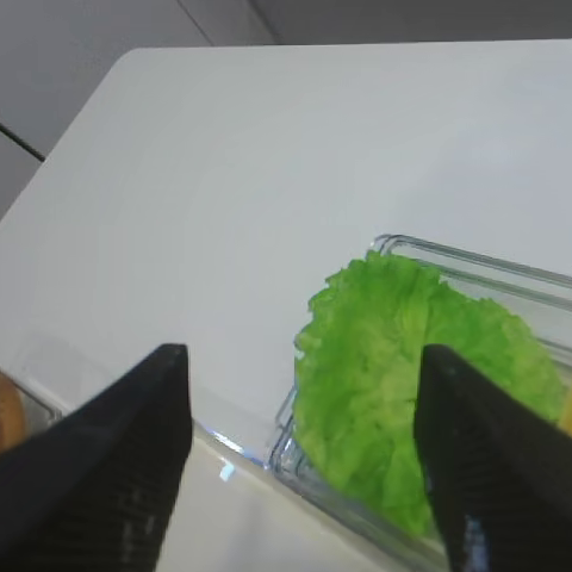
### If I wanted my jaws lined up with the lettuce leaf at 387,306, how far would I slide sideways?
4.3 centimetres to the right

### How far forward, along the gripper's axis, is the lettuce leaf at 387,306 from the tips of the jaws?
15.9 centimetres

